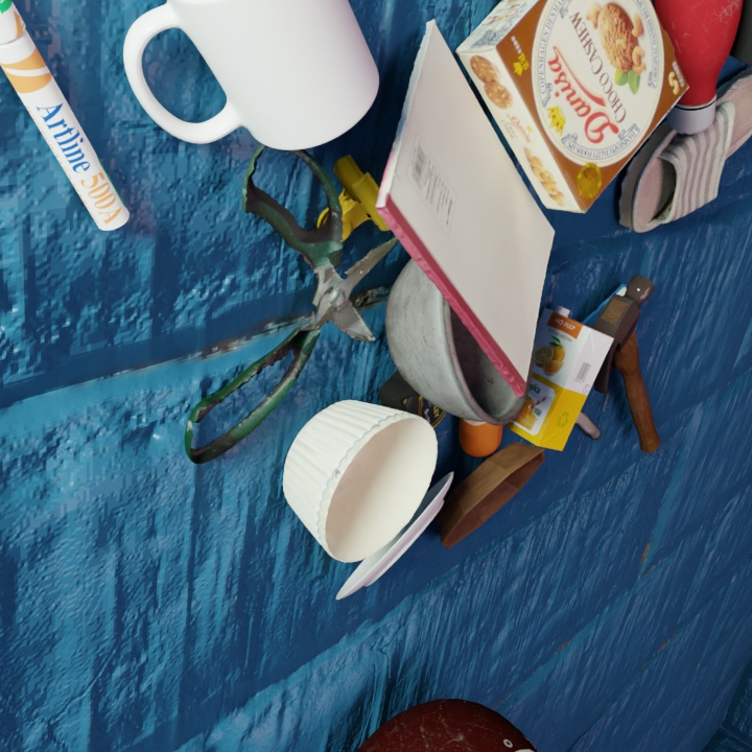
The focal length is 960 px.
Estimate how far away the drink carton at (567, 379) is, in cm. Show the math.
Opposite edges: (580, 322), (526, 440)
Physical size across the view ≈ 12.0 cm
Size in the image = √((580 − 526)² + (440 − 322)²) = 130 px
Depth = focal length × physical size ÷ size in the image = 960 × 12.0 ÷ 130 = 88.6 cm
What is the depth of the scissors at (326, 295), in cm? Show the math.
Opposite edges: (296, 150), (222, 455)
Physical size across the view ≈ 18.7 cm
Size in the image = √((296 − 222)² + (455 − 150)²) = 314 px
Depth = focal length × physical size ÷ size in the image = 960 × 18.7 ÷ 314 = 57.2 cm
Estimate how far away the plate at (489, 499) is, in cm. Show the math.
Opposite edges: (440, 541), (541, 448)
Physical size across the view ≈ 12.6 cm
Size in the image = √((541 − 440)² + (541 − 448)²) = 137 px
Depth = focal length × physical size ÷ size in the image = 960 × 12.6 ÷ 137 = 88.3 cm
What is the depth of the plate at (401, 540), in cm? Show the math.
Opposite edges: (453, 476), (337, 599)
Physical size across the view ≈ 13.5 cm
Size in the image = √((453 − 337)² + (599 − 476)²) = 169 px
Depth = focal length × physical size ÷ size in the image = 960 × 13.5 ÷ 169 = 76.7 cm
